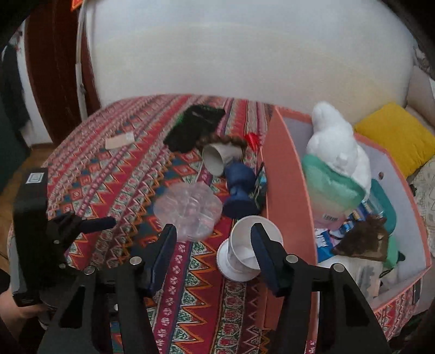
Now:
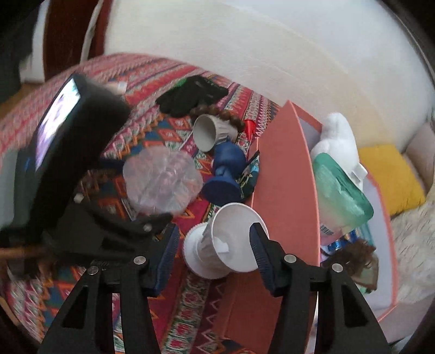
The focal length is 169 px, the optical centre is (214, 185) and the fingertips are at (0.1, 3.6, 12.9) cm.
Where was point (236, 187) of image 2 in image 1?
[249, 201]
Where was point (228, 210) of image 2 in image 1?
[245, 222]
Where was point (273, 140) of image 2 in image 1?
[270, 149]
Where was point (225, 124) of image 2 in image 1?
[228, 147]
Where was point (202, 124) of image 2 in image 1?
[209, 152]
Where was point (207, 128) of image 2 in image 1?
[214, 155]
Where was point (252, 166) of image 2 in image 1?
[261, 178]
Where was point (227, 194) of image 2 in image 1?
[244, 208]
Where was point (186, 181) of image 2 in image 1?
[208, 207]
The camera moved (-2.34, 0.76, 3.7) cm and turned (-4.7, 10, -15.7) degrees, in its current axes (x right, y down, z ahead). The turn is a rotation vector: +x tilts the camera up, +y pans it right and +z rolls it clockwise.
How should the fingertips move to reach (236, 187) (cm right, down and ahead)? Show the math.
In image 1: (249, 201)
Lens distortion: small
Without the rotation = (249, 201) rotated by (4.7, -10, 15.7) degrees = (216, 192)
Shift in x = 216 - 236 = -20 px
Pixels from centre = 216 - 214 = 2 px
Depth = (focal length · move right - pixels from centre · move ahead) / shift = (169 · (-2.34) - 2 · 3.7) / (-20) = (-395.46 - 7.4) / (-20) = -402.86 / (-20) = 20.1 cm
Right of the camera = (x - centre x) · depth / focal length = (236 - 214) · 20.1 / 169 = 2.6 cm
Down from the camera = (y - centre y) · depth / focal length = (187 - 185) · 20.1 / 169 = 0.2 cm
Offset = (right, down, depth) - fingertips = (2.6, 0.2, 20.1) - (0.1, 3.6, 12.9) = (2.5, -3.4, 7.2) cm
Between the fingers? no
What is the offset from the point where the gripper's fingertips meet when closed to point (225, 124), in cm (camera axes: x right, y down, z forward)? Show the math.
In image 1: (228, 147)
Lens distortion: small
Without the rotation = (228, 147) rotated by (4.7, -10, 15.7) degrees = (211, 134)
Shift in x = 211 - 225 = -14 px
Pixels from centre = 211 - 214 = -3 px
Depth = (focal length · move right - pixels from centre · move ahead) / shift = (169 · (-2.34) - (-3) · 3.7) / (-14) = (-395.46 - (-11.1)) / (-14) = -384.36 / (-14) = 27.5 cm
Right of the camera ≈ 1.9 cm
Down from the camera ≈ -10.3 cm
Offset = (right, down, depth) - fingertips = (1.9, -10.3, 27.5) - (0.1, 3.6, 12.9) = (1.8, -13.9, 14.6) cm
Between the fingers? no
